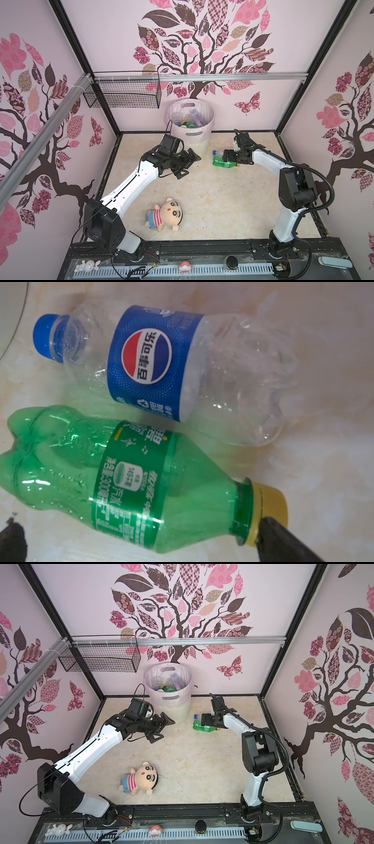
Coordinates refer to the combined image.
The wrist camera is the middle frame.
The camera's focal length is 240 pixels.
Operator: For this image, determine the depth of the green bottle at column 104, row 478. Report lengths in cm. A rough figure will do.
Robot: 12 cm.
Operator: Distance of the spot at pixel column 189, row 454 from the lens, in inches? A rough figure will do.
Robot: 5 in.
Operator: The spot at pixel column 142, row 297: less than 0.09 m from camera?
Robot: No.
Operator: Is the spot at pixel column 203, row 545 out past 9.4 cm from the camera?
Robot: Yes.
